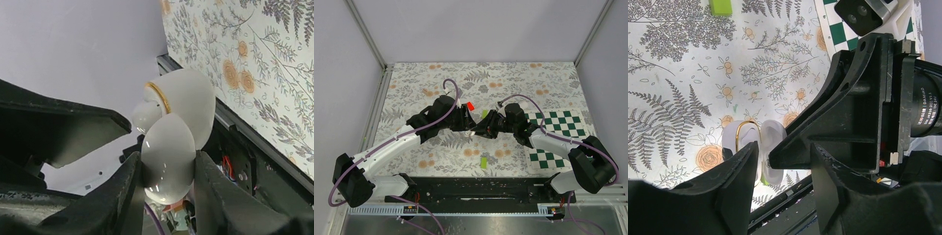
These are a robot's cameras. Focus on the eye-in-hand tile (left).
1. Find the depth of pixel 103,5. [cm] Number only.
67.3
2. Find the depth of pixel 1,75. [cm] Number only.
67.7
3. Find the depth of pixel 45,154. [cm] Number only.
18.6
4. Find the depth of pixel 101,50. [cm] Number only.
71.5
5. Find the depth of pixel 278,154. [cm] Number only.
36.5
6. Find the depth of pixel 102,89. [cm] Number only.
76.1
7. distance camera pixel 130,99
[cm] Number only.
79.6
8. How far does pixel 103,5 sit from pixel 130,99 (cm)? Number only.
22.8
